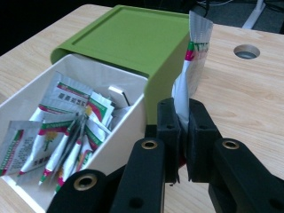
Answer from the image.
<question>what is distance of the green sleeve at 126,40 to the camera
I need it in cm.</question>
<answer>Around 23.2 cm</answer>
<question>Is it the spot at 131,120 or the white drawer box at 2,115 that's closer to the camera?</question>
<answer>The spot at 131,120</answer>
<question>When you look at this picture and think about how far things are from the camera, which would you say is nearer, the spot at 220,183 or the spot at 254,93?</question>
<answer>The spot at 220,183</answer>
